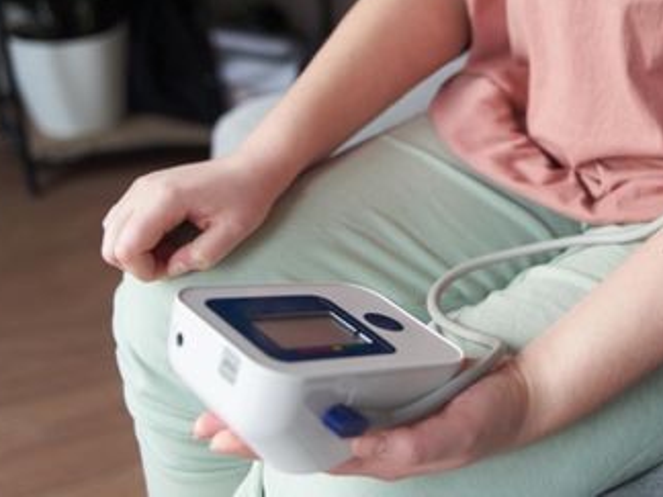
Going straight from the blood pressure monitor near (303, 365) to the digital display screen near (299, 328) covers 0.05 m.
